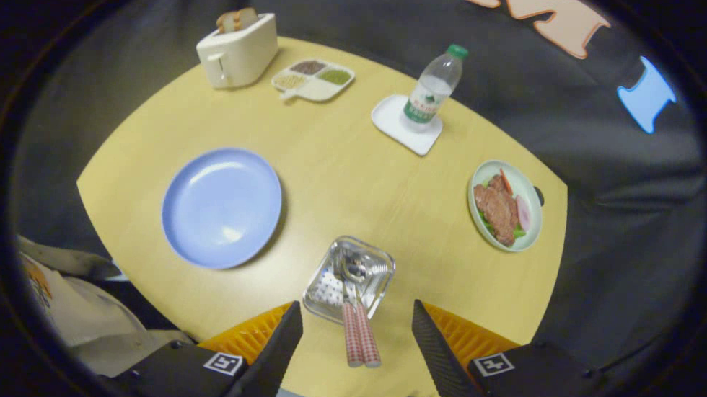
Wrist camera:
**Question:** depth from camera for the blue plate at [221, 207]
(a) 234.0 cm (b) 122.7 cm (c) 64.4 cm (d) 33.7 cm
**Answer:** d

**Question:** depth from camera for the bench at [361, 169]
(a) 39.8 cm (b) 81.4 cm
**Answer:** a

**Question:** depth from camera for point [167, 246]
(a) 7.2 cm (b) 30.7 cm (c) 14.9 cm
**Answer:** b

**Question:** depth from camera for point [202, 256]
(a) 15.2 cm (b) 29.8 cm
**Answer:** b

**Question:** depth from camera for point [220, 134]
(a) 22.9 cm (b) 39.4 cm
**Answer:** b

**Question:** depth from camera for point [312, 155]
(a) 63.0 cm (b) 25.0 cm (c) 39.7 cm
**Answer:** c

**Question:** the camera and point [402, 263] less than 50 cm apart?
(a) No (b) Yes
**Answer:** b

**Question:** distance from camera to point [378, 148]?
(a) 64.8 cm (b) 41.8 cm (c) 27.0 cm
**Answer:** b

